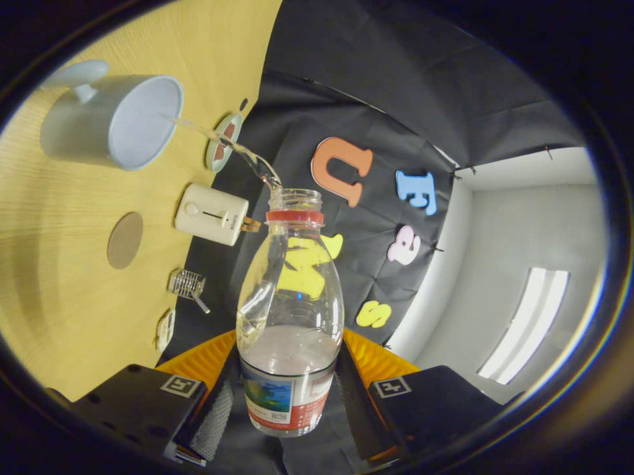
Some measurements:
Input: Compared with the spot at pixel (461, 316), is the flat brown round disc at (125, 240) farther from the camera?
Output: No
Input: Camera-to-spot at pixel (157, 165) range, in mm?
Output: Depth: 252 mm.
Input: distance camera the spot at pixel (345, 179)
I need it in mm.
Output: Depth: 965 mm.
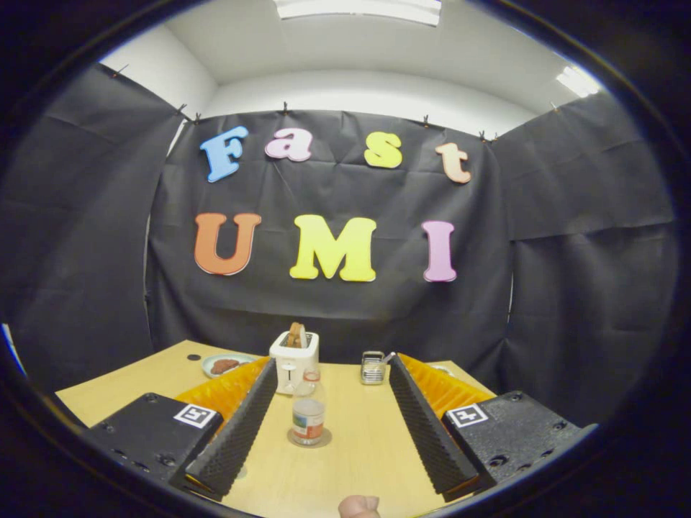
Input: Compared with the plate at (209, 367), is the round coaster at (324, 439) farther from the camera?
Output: No
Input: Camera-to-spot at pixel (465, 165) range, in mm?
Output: Depth: 1082 mm.
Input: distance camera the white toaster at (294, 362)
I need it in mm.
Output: Depth: 513 mm.
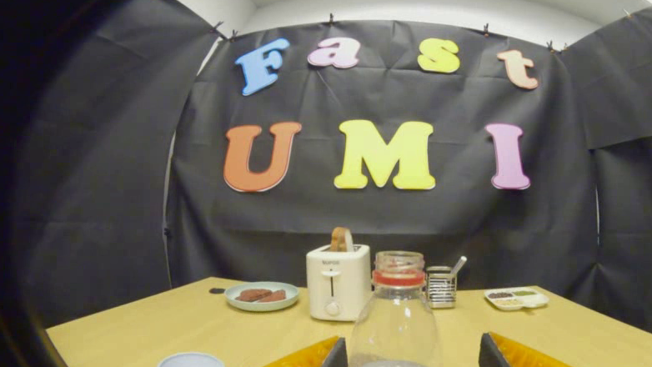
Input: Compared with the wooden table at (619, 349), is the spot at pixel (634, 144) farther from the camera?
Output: Yes
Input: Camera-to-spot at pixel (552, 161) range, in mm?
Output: Depth: 807 mm.
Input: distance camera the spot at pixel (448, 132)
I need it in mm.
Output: Depth: 918 mm.
